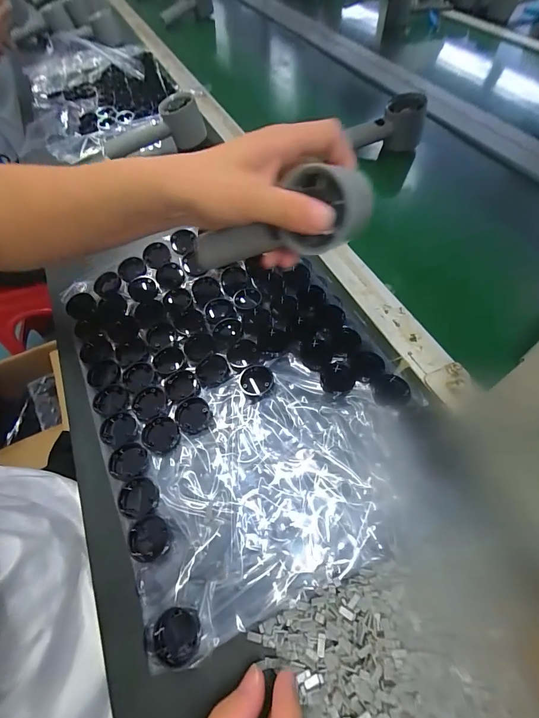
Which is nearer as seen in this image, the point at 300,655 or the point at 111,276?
the point at 300,655

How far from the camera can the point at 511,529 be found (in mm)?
224

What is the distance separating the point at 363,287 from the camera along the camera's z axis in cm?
36.1

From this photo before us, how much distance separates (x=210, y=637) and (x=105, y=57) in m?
0.947

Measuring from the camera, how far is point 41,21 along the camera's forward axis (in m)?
0.891

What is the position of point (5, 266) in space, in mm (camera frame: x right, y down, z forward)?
(-249, -88, 317)

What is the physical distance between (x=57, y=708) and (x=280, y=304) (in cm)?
39.8

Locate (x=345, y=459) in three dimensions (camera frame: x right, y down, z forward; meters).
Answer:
(0.060, 0.080, 0.266)

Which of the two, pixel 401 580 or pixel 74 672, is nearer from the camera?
pixel 401 580

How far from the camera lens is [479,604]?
209 millimetres

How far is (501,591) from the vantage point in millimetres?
211

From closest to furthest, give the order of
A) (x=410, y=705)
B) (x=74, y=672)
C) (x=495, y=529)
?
(x=410, y=705) < (x=495, y=529) < (x=74, y=672)

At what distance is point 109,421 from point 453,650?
0.948 ft

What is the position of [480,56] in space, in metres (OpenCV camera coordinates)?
(0.641, -0.919, 1.021)

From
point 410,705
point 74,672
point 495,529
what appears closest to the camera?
point 410,705

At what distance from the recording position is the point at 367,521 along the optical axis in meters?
0.241

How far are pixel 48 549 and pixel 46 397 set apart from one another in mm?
696

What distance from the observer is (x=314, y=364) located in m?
0.308

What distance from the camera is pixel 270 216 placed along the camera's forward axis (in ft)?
0.758

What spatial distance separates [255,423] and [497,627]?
20.1cm

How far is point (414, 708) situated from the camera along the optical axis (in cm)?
18.5

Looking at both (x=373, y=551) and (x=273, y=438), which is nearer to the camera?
(x=373, y=551)

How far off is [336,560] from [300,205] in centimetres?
24.1
